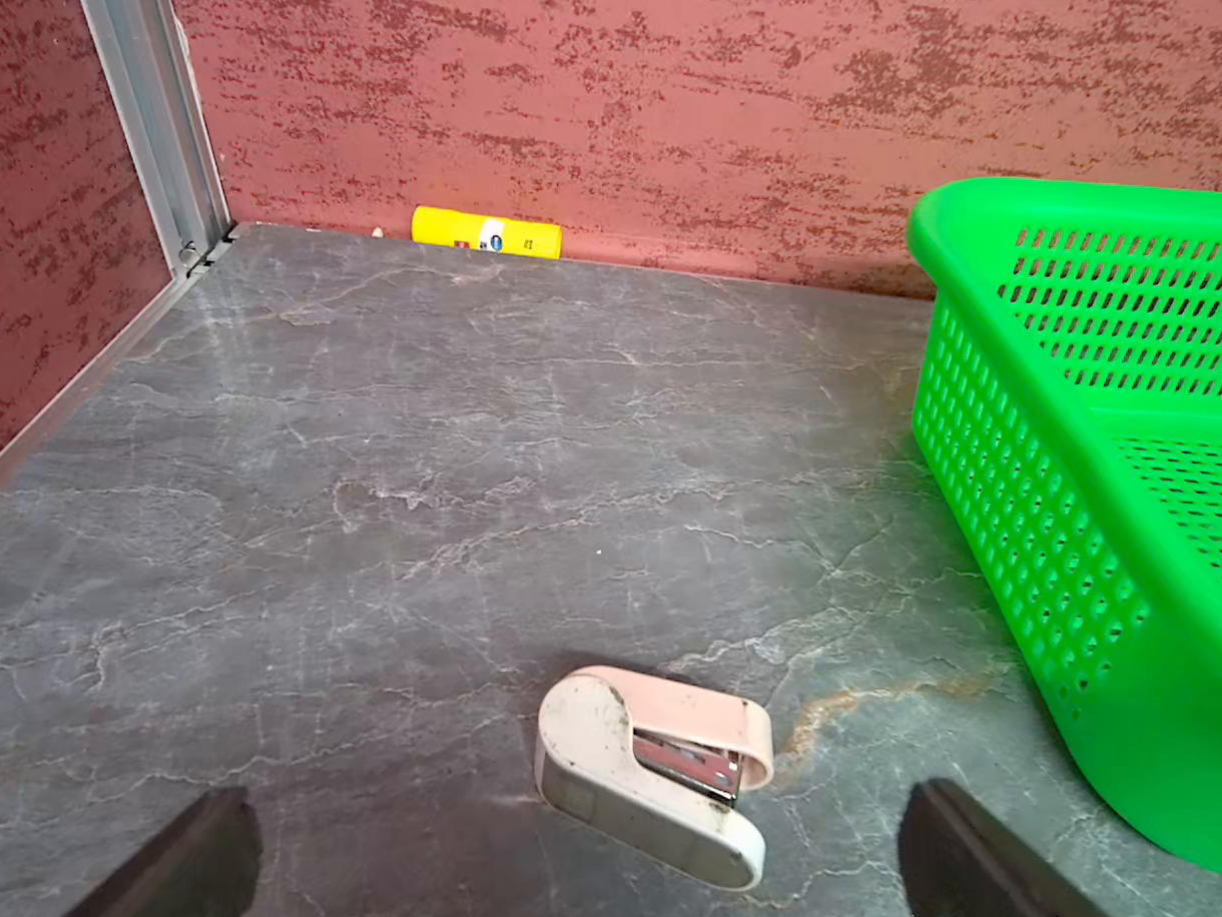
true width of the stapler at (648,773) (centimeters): 5.7
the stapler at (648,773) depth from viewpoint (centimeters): 17.4
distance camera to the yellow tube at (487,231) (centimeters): 43.5
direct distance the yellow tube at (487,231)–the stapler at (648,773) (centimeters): 34.0
